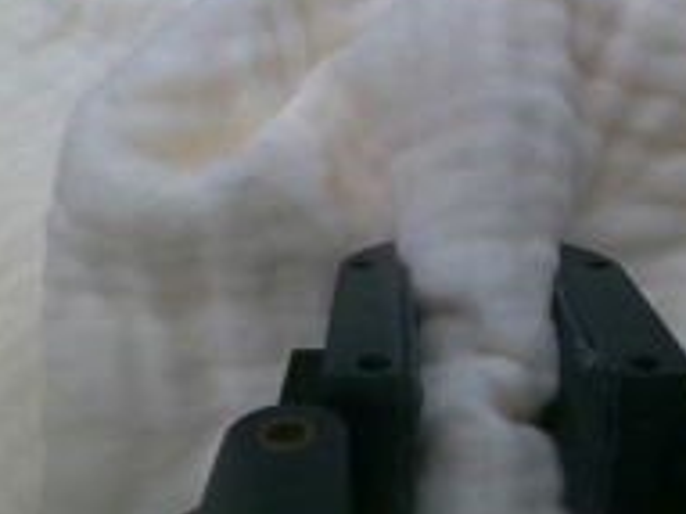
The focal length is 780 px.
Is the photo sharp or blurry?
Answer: Blurry
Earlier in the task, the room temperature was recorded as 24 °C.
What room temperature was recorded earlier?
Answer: The recorded room temperature was 24 °C.
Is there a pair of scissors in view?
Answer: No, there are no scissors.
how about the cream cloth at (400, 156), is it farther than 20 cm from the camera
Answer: no
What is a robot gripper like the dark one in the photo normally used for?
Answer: It is used for grasping and holding objects.
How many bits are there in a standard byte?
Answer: Eight bits
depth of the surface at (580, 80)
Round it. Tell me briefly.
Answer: Maybe 11 cm.
